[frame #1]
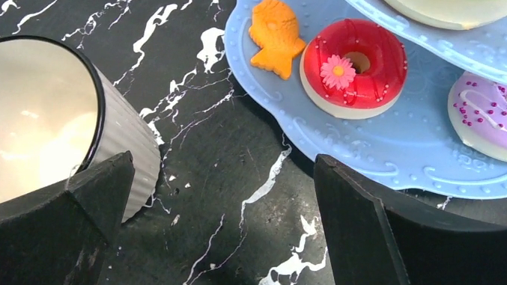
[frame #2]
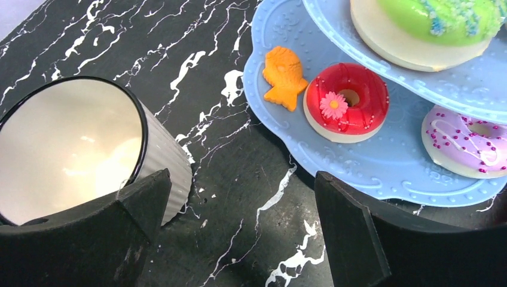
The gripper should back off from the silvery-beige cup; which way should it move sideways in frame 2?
Right
